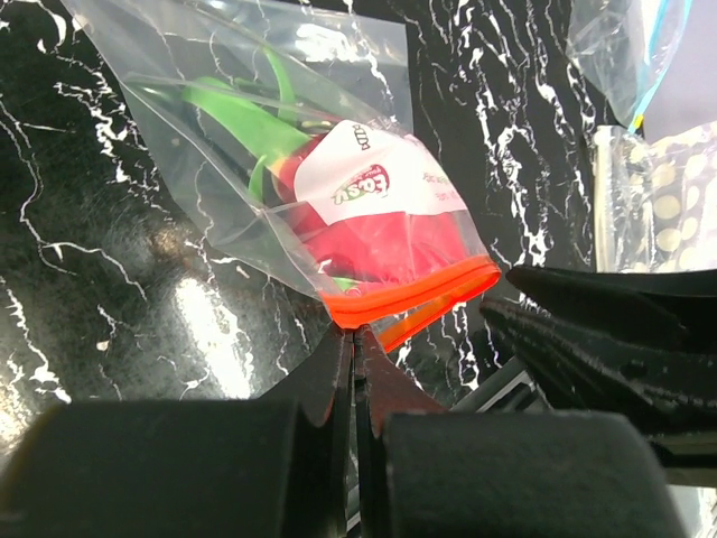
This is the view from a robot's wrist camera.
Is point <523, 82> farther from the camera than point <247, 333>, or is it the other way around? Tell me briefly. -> Point <523, 82>, I'd say.
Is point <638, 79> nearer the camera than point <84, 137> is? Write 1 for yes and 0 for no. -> 0
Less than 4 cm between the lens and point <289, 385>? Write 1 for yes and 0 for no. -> 0
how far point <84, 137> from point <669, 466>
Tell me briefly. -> 31.6 cm or so.
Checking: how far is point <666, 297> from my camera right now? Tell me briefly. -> Looks like 17.8 cm.
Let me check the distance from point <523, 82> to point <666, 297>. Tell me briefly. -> About 31.2 cm, straight-line.
